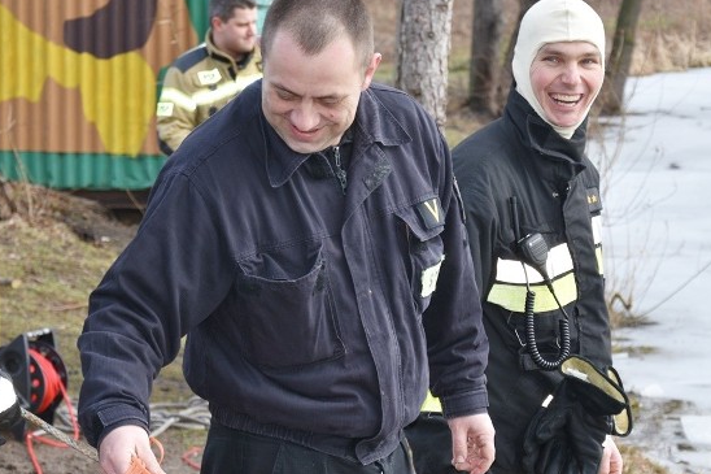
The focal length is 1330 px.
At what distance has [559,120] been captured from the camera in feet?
11.0

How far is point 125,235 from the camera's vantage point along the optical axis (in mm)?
11354

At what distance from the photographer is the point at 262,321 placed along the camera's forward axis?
2621 mm

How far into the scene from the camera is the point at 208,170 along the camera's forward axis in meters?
2.64

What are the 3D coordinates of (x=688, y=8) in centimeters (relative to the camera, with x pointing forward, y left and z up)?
(2808, -703, 482)

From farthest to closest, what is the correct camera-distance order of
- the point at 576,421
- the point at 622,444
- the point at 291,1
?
the point at 622,444 > the point at 576,421 > the point at 291,1

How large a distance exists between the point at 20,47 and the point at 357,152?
9259mm

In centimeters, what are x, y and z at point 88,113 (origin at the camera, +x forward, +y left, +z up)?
(1137, 229, 106)

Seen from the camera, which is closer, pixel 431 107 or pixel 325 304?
pixel 325 304

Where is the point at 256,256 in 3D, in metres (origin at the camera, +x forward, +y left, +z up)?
(2.63, 0.20, -0.04)

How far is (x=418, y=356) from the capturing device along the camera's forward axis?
284 centimetres

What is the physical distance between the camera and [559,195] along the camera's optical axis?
3.33 metres

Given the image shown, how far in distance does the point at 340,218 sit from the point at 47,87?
916cm

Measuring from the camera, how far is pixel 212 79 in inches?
289

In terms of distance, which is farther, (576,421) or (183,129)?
(183,129)

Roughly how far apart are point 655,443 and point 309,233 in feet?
15.1

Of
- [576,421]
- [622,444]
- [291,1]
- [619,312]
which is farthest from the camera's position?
[619,312]

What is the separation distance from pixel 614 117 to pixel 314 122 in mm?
16084

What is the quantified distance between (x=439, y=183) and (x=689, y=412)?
481 centimetres

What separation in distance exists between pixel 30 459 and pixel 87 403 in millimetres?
3567

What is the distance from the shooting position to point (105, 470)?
2.39 metres

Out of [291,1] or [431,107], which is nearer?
[291,1]

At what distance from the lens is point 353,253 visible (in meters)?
2.71
